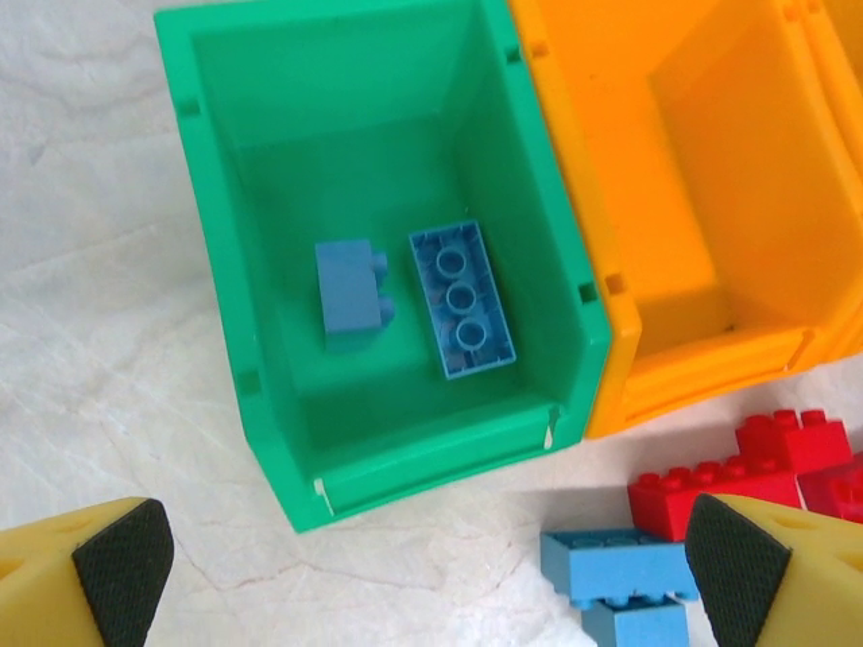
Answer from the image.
1. Would pushing the red lego seen at column 816, row 445 toward the blue brick seen at column 645, row 623 send it rightward in this image?
A. no B. yes
A. no
2. If the red lego seen at column 816, row 445 and the blue lego seen at column 465, row 310 were accidentally swapped, on which side of the blue lego seen at column 465, row 310 would the red lego seen at column 816, row 445 then be, left or right?
A. left B. right
A. left
3. If a cloth is pulled across the picture starting from the right edge, which gets covered first: the blue lego seen at column 465, row 310 or the blue brick seen at column 645, row 623?
A. the blue brick B. the blue lego
A. the blue brick
